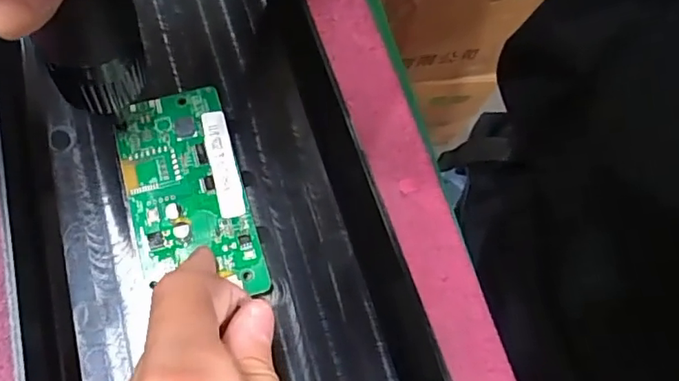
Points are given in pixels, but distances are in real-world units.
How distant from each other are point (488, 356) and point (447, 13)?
55.2 centimetres

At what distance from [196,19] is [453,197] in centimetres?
27.5

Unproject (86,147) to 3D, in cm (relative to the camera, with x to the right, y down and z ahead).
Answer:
(-10.9, -1.8, 22.8)

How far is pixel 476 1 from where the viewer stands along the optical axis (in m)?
0.687

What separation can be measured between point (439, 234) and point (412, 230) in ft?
0.038

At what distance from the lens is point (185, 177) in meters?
0.229

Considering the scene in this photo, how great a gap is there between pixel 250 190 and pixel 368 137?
6.0cm

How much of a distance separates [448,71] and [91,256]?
726 mm

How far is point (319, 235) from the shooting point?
23.8 cm

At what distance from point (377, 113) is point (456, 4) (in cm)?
47.6

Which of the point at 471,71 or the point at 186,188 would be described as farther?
the point at 471,71

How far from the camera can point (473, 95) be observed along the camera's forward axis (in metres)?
0.943

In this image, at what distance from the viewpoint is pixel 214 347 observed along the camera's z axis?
5.34 inches

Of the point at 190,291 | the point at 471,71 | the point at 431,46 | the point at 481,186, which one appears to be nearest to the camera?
the point at 190,291

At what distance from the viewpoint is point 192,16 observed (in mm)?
263

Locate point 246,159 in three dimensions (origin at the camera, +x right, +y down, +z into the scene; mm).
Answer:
(-41, -14, 242)

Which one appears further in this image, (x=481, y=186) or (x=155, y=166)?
(x=481, y=186)

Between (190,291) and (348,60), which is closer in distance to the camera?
(190,291)

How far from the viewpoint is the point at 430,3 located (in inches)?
26.39

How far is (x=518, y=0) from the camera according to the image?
706 mm

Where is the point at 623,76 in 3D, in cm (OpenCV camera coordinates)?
(14.5, -6.0, 30.7)

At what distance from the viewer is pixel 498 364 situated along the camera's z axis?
0.234 m

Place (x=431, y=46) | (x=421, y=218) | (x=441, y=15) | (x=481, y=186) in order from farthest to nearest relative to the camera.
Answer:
(x=431, y=46) > (x=441, y=15) > (x=481, y=186) > (x=421, y=218)
